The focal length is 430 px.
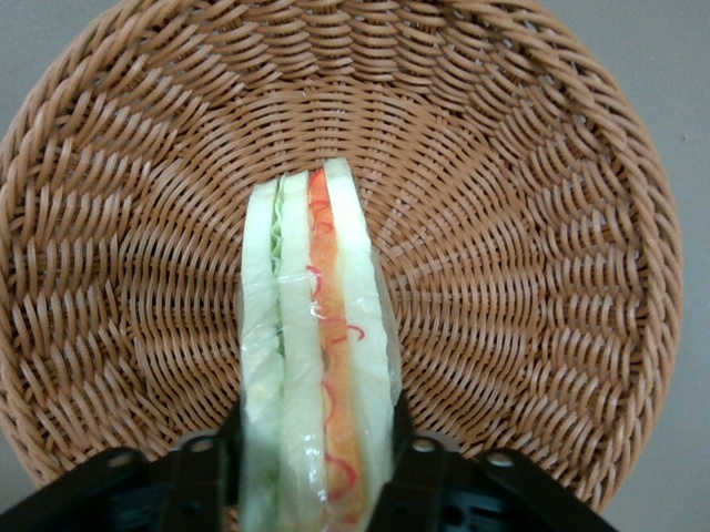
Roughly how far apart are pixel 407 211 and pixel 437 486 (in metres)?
0.139

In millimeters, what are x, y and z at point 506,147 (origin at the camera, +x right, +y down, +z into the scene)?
(72, -60, 207)

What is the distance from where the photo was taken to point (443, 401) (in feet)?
0.742

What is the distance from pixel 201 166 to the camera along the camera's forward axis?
20.8 cm

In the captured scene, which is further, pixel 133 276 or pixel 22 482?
pixel 22 482

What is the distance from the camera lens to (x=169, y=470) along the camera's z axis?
108 mm

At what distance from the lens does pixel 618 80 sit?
22.4 cm

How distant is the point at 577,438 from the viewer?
0.647 ft

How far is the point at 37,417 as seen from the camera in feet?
0.611

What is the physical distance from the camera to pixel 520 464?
10.4 centimetres

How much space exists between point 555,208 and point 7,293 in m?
0.243

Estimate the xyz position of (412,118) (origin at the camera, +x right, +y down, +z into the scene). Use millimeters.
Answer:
(26, -74, 208)

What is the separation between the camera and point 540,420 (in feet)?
0.697

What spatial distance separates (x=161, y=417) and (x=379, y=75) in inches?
7.98

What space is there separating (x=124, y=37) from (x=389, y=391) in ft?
0.536

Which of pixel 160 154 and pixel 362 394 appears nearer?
pixel 362 394

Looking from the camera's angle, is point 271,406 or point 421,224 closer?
point 271,406

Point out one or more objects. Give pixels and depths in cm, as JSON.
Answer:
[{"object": "sandwich", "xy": [320, 366], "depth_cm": 13.7}]
